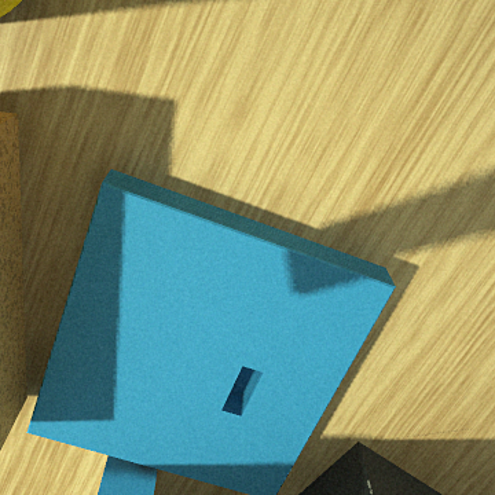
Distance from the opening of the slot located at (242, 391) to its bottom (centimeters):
1 centimetre
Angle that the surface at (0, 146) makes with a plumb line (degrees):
0°
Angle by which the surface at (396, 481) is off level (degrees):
90°
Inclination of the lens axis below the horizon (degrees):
65°
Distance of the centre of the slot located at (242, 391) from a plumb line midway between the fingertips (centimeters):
4 centimetres
